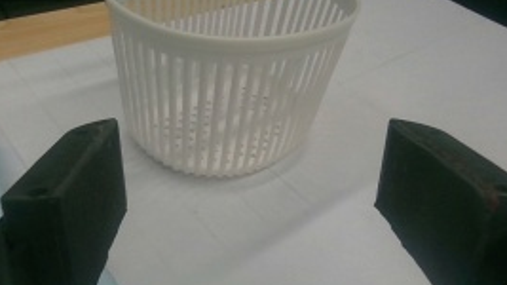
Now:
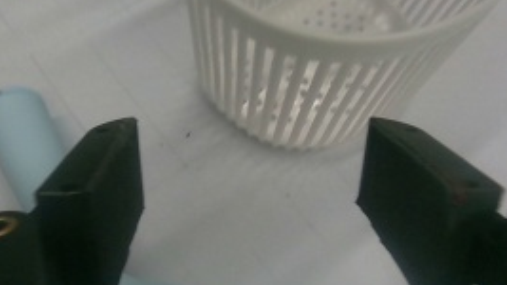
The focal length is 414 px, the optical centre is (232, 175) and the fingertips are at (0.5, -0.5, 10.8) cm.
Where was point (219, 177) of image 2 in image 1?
[135, 199]
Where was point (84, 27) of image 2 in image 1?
[38, 92]
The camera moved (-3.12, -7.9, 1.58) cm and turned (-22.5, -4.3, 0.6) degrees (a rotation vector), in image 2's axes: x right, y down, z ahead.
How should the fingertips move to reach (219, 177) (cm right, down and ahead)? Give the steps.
Match in image 1: (135, 199)
Lens distortion: small
With the camera's turn undone = (135, 199) rotated by (22.5, 4.3, -0.6) degrees = (163, 33)
Parallax in y = 33 - 177 = -144 px
Pixels from centre = 33 - 175 = -142 px
Depth = (focal length × move down - pixels from centre × move ahead) / parallax = (414 × (-7.9) - (-142) × 1.58) / (-144) = (-3270.6 - (-224.36)) / (-144) = -3046.24 / (-144) = 21.2 cm
Right of the camera = (x - centre x) × depth / focal length = (219 - 232) × 21.2 / 414 = -0.7 cm
Down from the camera = (y - centre y) × depth / focal length = (177 - 175) × 21.2 / 414 = 0.1 cm
Offset = (right, down, depth) - fingertips = (-0.7, 0.1, 21.2) - (0.5, -0.5, 10.8) = (-1.2, 0.6, 10.4) cm
Would closing now pinch that exact spot? no
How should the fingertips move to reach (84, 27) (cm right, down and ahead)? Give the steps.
Match in image 1: (38, 92)
Lens distortion: small
With the camera's turn undone = (38, 92) rotated by (22.5, 4.3, -0.6) degrees = (43, -93)
Parallax in y = -93 - 27 = -120 px
Pixels from centre = -93 - 175 = -268 px
Depth = (focal length × move down - pixels from centre × move ahead) / parallax = (414 × (-7.9) - (-268) × 1.58) / (-120) = (-3270.6 - (-423.44)) / (-120) = -2847.16 / (-120) = 23.7 cm
Right of the camera = (x - centre x) × depth / focal length = (84 - 232) × 23.7 / 414 = -8.5 cm
Down from the camera = (y - centre y) × depth / focal length = (27 - 175) × 23.7 / 414 = -8.5 cm
Offset = (right, down, depth) - fingertips = (-8.5, -8.5, 23.7) - (0.5, -0.5, 10.8) = (-9.0, -8.0, 12.9) cm
Would closing now pinch that exact spot? no
